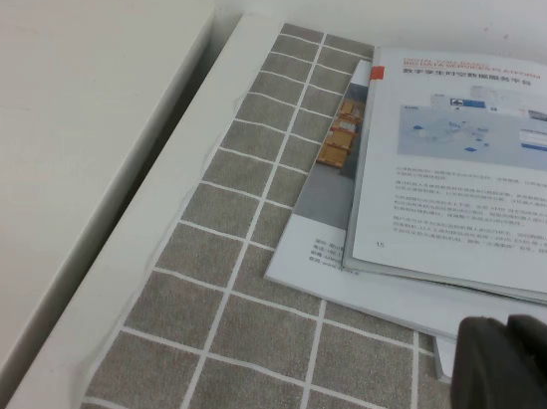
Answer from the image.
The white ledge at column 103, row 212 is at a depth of 34.4 cm.
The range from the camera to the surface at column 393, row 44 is 56.4 cm.
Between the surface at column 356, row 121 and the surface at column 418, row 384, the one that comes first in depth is the surface at column 418, row 384.
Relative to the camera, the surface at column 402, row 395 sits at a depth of 27.6 cm.
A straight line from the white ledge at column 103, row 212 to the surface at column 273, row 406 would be 15.3 cm long.
